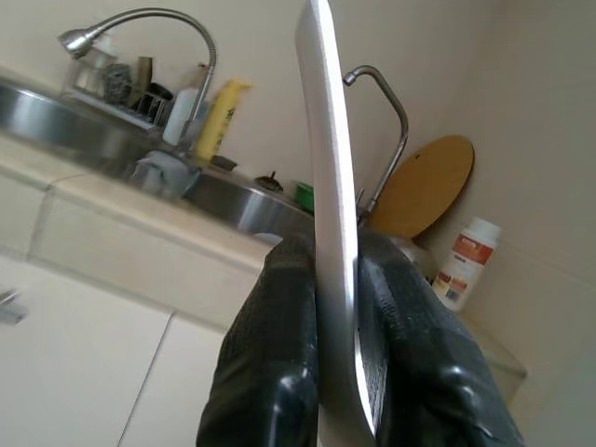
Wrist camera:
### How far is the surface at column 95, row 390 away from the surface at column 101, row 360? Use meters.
0.034

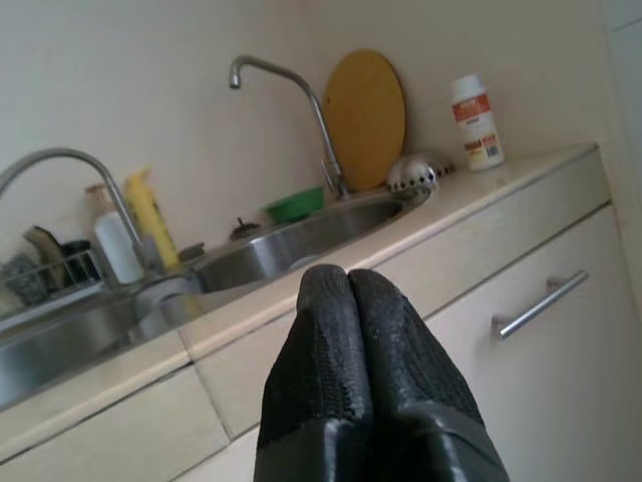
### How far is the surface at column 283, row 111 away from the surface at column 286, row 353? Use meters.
0.900

